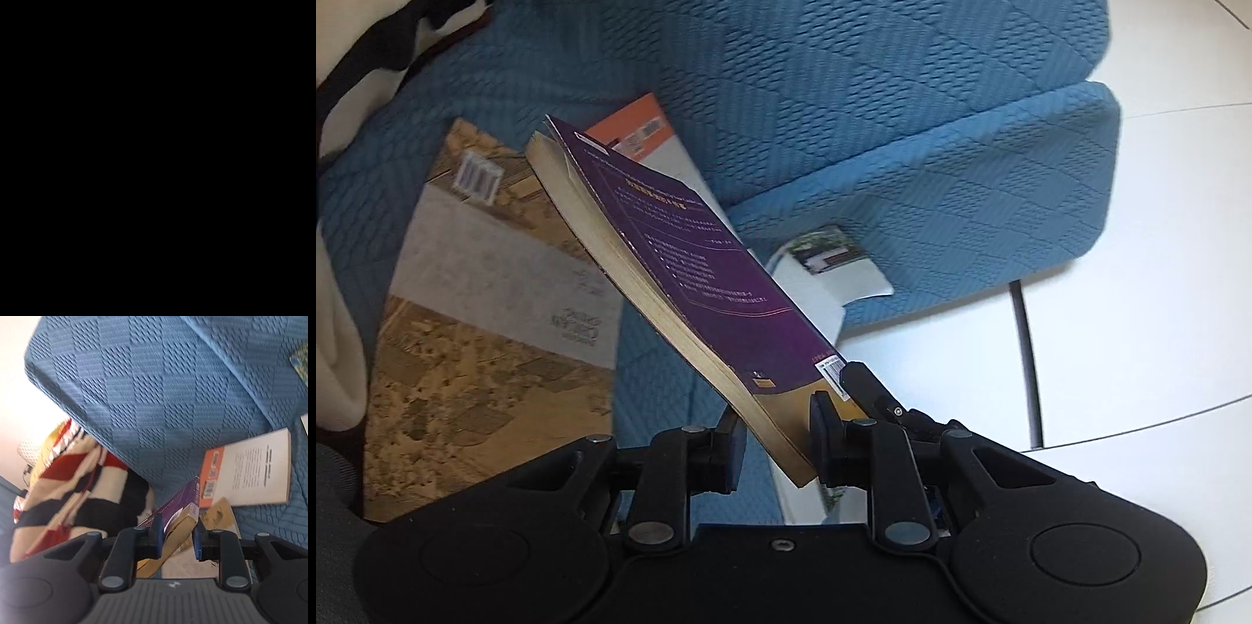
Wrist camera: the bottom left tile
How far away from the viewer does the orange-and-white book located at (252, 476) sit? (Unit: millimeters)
About 345 mm.
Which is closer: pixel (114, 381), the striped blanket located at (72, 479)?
Pixel (114, 381).
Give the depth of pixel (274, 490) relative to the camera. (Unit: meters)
About 0.299 m.
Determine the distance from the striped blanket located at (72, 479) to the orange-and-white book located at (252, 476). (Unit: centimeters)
About 49.8 cm.
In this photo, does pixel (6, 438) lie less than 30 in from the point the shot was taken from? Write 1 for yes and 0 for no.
0
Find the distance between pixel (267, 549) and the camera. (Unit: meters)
About 0.068 m.
